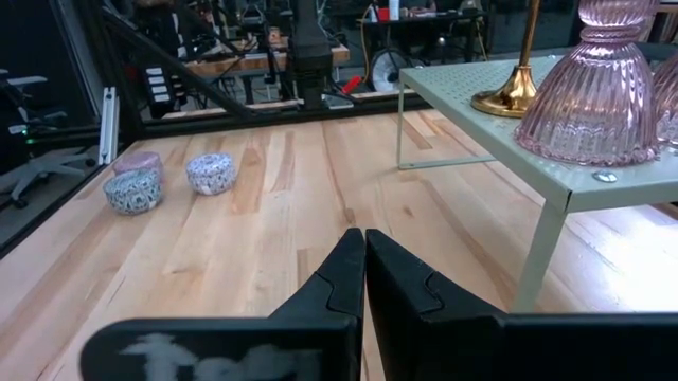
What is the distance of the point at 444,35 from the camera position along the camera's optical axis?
3510 mm

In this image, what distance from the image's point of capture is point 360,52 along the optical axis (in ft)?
11.52

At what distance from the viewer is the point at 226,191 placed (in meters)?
0.47

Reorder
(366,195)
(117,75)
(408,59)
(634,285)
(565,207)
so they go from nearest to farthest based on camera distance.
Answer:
(565,207) < (634,285) < (366,195) < (117,75) < (408,59)

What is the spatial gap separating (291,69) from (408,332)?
2.150ft

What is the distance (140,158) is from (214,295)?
0.29m

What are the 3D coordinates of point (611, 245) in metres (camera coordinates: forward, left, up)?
(0.324, -0.260, -0.053)

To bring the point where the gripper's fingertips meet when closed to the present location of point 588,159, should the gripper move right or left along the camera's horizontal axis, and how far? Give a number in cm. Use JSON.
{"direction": "right", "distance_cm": 11.5}

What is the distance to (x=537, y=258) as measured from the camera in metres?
0.18

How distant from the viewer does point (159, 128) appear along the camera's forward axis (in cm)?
69.4

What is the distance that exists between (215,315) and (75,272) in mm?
174

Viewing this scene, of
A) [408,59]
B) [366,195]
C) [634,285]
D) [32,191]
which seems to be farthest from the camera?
[408,59]

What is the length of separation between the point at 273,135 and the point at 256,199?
0.24 m

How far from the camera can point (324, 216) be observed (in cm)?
40.2

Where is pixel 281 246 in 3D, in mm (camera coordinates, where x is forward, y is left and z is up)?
(357, 59, -59)

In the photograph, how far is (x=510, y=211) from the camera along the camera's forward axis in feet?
1.26

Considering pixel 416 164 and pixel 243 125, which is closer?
pixel 416 164

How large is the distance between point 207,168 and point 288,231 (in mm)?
150

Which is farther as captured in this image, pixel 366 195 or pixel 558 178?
pixel 366 195

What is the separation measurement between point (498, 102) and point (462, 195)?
0.592ft

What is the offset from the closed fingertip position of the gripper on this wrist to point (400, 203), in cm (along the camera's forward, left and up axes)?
(30.5, -6.5, 0.1)

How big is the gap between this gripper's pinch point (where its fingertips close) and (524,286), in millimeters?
137

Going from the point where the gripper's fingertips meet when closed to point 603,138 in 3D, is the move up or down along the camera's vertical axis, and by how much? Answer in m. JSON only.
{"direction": "up", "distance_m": 0.044}

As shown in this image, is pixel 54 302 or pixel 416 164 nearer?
pixel 54 302

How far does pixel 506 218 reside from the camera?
1.222ft

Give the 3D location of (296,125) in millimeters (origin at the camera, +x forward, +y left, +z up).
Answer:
(701, 86, 130)

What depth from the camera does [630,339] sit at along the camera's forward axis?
0.03 meters
